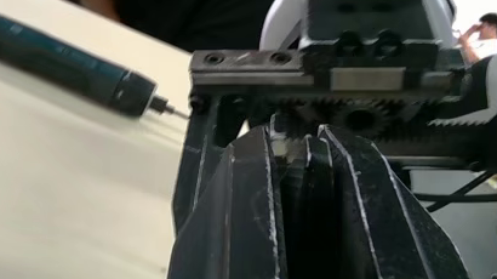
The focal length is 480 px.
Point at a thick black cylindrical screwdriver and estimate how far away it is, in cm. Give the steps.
Position in the image: (116, 87)
Edges: (69, 89), (85, 52)
Span in pixels = √((85 − 69)² + (89 − 52)²) = 40 px
Actual span ≈ 3.7 cm
Depth = focal length × actual span / span in pixels = 480 × 3.7 / 40 = 44.4 cm
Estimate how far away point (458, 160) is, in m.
0.137
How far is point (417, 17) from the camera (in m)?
0.122
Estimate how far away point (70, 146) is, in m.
0.374
